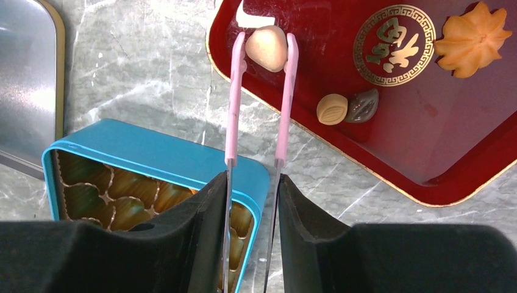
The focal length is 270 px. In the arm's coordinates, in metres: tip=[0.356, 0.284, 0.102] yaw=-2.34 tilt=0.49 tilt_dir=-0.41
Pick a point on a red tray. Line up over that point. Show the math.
Red tray: at (463, 134)
Spot straight below the gripper: (276, 125)
Gap right in the image ≈ 0.149 m
Gap up in the image ≈ 0.002 m
Image right, in the arm's axes = (cos(yaw), sin(yaw)) = (cos(-2.34), sin(-2.34)) = (-0.696, -0.718)
Image up, in the arm's axes = (-sin(yaw), cos(yaw)) = (0.718, -0.696)
Move = gap right × image right + gap up × image up = 0.149 × (-0.696, -0.718) + 0.002 × (0.718, -0.696) = (-0.102, -0.108) m
New position = tip + move = (0.356, 0.284) + (-0.102, -0.108) = (0.254, 0.176) m
Distance to move = √((-0.102)² + (-0.108)²) = 0.149 m
Already lined up (within 0.02 m)? 0.149 ≥ 0.02, so no
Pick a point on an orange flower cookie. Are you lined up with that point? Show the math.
Orange flower cookie: at (472, 39)
Spot straight below the gripper: (276, 125)
Gap right in the image ≈ 0.128 m
Gap up in the image ≈ 0.071 m
Image right, in the arm's axes = (cos(yaw), sin(yaw)) = (cos(-2.34), sin(-2.34)) = (-0.696, -0.718)
Image up, in the arm's axes = (-sin(yaw), cos(yaw)) = (0.718, -0.696)
Move = gap right × image right + gap up × image up = 0.128 × (-0.696, -0.718) + 0.071 × (0.718, -0.696) = (-0.038, -0.141) m
New position = tip + move = (0.356, 0.284) + (-0.038, -0.141) = (0.318, 0.143) m
Distance to move = √((-0.038)² + (-0.141)²) = 0.146 m
Lined up (within 0.02 m)? 0.146 ≥ 0.02, so no
